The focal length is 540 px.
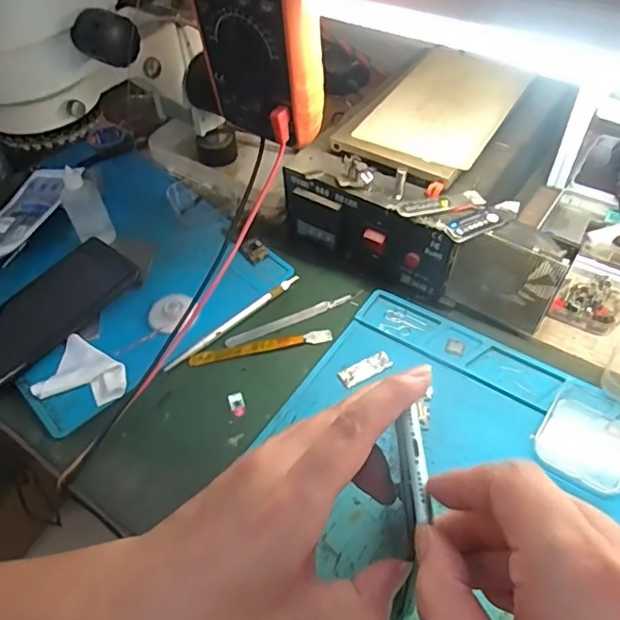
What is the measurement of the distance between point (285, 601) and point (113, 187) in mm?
522

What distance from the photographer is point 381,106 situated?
1.623ft

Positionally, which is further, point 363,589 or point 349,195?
point 349,195

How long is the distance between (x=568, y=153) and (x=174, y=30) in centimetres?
38.5

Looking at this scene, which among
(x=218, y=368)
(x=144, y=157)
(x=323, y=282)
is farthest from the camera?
(x=144, y=157)

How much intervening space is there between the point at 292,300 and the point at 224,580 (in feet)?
0.991

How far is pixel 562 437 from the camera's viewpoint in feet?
1.277

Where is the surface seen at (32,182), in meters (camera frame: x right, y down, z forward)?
(-0.311, -0.143, 0.597)

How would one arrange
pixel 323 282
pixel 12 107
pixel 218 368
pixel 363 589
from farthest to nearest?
pixel 323 282 → pixel 218 368 → pixel 12 107 → pixel 363 589

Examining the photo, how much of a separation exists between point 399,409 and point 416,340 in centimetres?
22.2

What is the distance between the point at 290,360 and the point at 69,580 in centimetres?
24.8

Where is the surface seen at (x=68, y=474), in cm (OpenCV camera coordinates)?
(-17.8, 12.1, 39.0)

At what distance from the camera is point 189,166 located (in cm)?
60.0

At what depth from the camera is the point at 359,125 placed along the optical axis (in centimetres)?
47.6

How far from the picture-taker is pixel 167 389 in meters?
0.433

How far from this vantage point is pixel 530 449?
1.267ft

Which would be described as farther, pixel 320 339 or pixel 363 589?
pixel 320 339

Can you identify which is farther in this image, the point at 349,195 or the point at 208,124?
the point at 208,124

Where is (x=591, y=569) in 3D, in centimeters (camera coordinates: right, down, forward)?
(7.2, 6.7, 13.9)

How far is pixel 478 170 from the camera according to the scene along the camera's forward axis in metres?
0.454

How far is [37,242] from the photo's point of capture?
0.531m

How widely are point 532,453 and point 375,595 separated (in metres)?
0.212

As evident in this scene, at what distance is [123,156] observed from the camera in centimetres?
65.7
